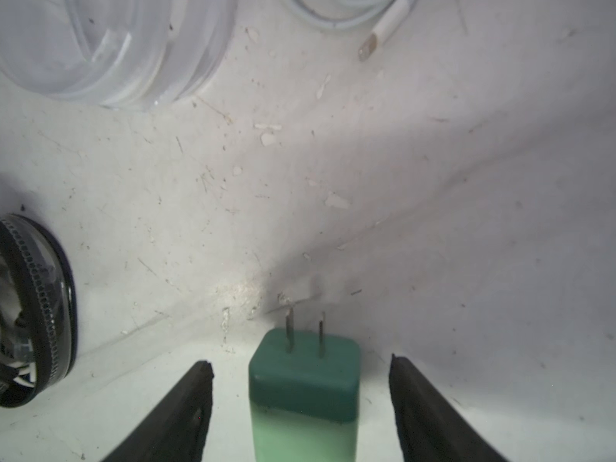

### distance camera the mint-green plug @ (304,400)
Looks like 9.4 cm.

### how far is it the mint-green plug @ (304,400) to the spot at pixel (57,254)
I get 15.0 cm.

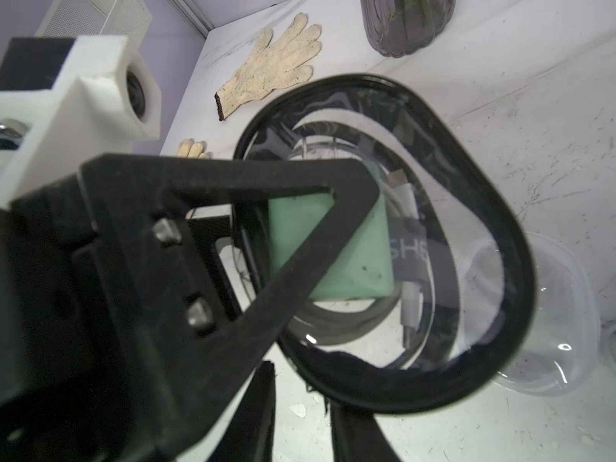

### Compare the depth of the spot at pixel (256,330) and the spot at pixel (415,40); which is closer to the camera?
Going with the spot at pixel (256,330).

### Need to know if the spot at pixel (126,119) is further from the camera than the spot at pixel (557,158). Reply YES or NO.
NO

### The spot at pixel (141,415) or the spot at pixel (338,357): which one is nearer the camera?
That would be the spot at pixel (141,415).

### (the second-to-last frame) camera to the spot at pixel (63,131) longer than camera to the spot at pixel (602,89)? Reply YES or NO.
YES

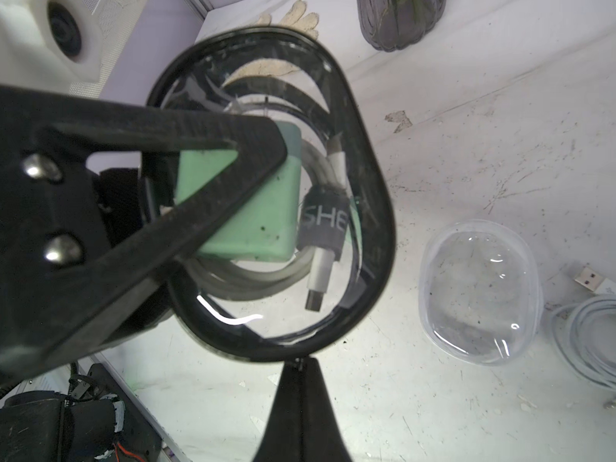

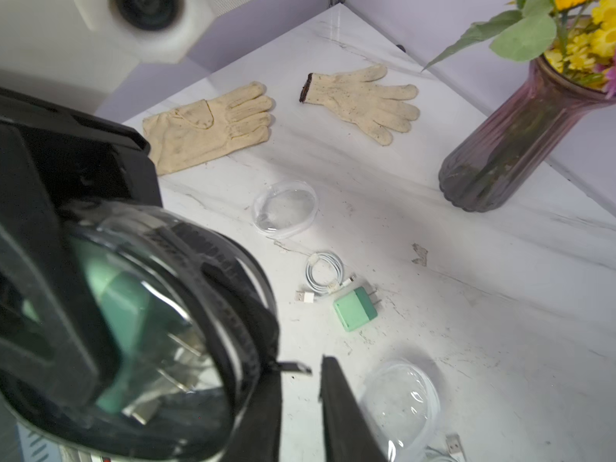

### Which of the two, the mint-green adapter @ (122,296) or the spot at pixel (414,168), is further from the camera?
Farther: the spot at pixel (414,168)

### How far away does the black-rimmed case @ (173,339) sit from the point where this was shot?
Approximately 7.3 cm.

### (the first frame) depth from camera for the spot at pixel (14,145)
13.2 cm, roughly.

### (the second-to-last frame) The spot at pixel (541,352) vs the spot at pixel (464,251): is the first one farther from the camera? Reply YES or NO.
NO

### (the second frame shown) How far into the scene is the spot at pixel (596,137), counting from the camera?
22.0 cm.

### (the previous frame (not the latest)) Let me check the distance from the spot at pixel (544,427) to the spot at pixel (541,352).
Straight line: 4.7 cm.

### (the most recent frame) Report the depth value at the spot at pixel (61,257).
Maybe 7.1 cm.

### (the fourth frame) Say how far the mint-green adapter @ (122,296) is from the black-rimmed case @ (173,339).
It comes to 1.8 cm.

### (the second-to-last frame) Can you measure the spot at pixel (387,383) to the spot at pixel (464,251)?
approx 13.2 cm

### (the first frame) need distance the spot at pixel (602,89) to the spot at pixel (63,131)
I'd say 21.4 cm.

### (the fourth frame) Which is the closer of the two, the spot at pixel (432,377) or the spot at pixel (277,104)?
Looks like the spot at pixel (432,377).

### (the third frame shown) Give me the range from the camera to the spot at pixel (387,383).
It's about 24.1 cm away.

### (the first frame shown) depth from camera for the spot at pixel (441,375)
Somewhere near 10.8 cm.

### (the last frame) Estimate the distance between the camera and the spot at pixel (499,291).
Looks like 37.5 cm.

